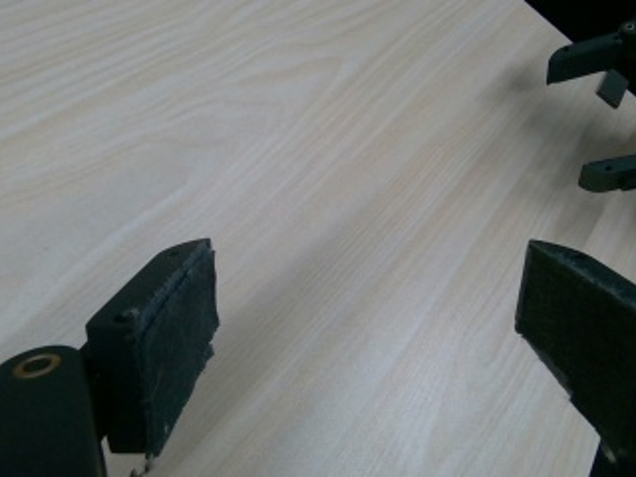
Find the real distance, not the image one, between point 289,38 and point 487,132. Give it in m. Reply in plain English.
Around 0.140 m, point to point.
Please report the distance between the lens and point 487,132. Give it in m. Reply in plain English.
0.280 m from the camera.
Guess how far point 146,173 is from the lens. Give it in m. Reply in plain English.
Around 0.194 m.
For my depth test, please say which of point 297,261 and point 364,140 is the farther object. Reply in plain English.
Probably point 364,140.
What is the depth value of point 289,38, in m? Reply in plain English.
Estimated at 0.260 m.
